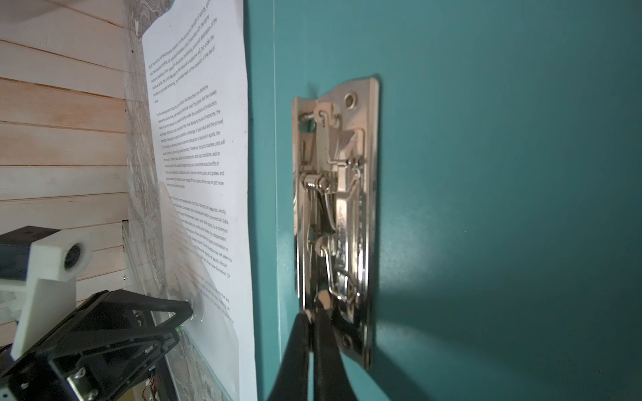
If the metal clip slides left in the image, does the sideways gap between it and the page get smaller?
yes

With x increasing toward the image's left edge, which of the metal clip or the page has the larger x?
the page

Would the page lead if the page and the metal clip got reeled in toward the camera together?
no

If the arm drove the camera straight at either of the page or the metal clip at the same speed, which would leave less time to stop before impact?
the metal clip

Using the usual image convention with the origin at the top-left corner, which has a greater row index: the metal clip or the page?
the metal clip

